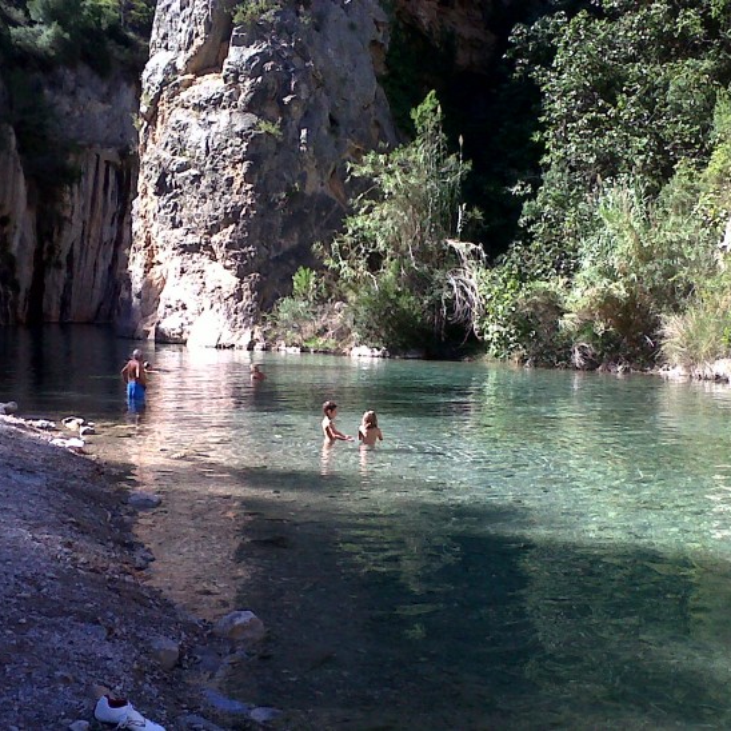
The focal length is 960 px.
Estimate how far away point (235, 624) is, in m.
5.67
